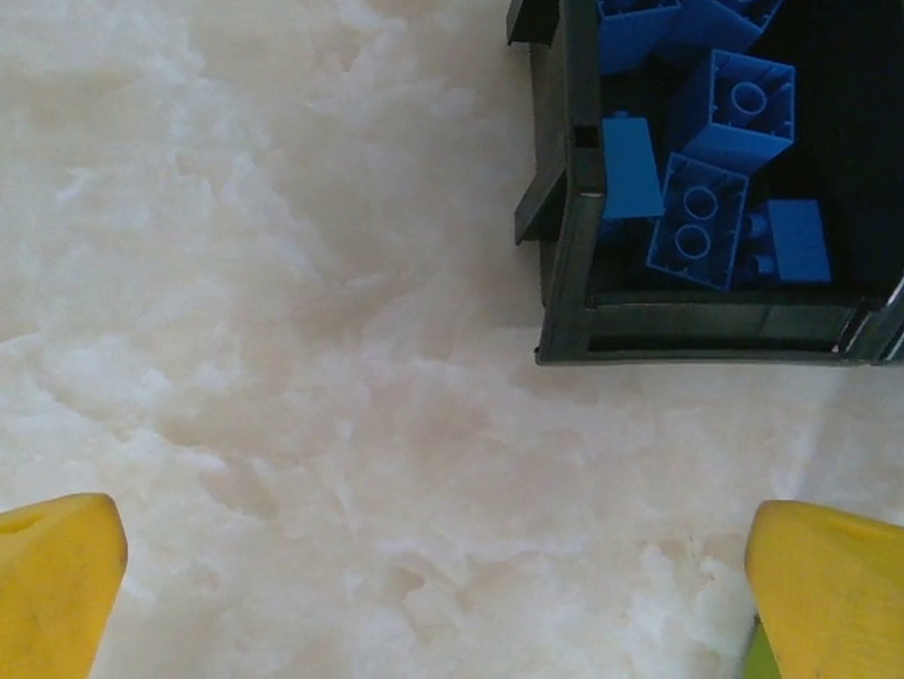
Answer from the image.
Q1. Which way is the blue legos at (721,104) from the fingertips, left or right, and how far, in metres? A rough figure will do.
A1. Right: 0.10 m

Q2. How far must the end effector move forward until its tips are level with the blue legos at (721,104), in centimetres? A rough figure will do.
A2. 17 cm

